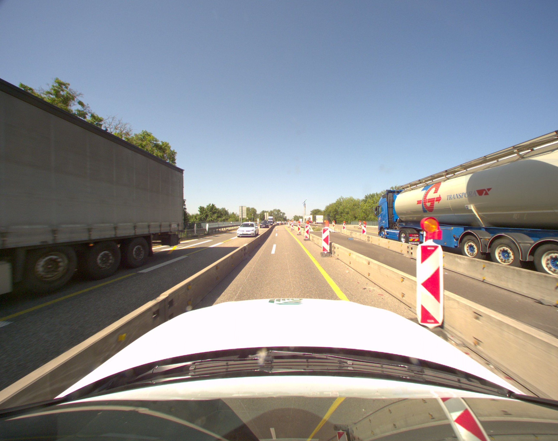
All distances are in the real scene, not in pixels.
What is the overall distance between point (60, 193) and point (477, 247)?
12.2m

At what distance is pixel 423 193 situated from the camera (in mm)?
10919

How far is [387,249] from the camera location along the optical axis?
1091 cm

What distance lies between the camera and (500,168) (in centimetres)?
667

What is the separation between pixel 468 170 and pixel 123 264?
12.8 m

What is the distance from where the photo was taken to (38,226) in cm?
411

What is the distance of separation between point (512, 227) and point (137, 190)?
40.1 ft

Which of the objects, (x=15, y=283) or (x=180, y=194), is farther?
(x=180, y=194)

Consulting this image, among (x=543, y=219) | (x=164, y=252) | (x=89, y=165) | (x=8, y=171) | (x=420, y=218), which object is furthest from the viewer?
(x=420, y=218)

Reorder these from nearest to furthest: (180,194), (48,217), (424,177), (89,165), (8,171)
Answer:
(8,171) → (48,217) → (89,165) → (180,194) → (424,177)

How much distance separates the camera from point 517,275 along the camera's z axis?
4.32 meters

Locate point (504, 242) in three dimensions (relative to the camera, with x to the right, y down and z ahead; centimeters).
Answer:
(675, 71, 635)

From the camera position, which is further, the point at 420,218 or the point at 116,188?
the point at 420,218

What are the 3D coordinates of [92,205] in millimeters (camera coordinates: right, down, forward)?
(-4825, -347, 5287)

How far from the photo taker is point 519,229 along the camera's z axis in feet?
21.2

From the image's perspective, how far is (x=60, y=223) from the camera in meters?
4.50

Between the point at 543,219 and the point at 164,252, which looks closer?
the point at 543,219

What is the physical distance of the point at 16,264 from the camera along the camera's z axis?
3.83 meters

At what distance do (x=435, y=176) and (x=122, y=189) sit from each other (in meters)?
13.2

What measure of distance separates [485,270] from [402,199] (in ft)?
29.3

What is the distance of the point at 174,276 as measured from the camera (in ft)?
19.3

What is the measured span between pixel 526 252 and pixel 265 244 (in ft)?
36.9

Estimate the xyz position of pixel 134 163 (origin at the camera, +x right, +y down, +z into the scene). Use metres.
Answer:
(-4.90, -1.82, 6.89)
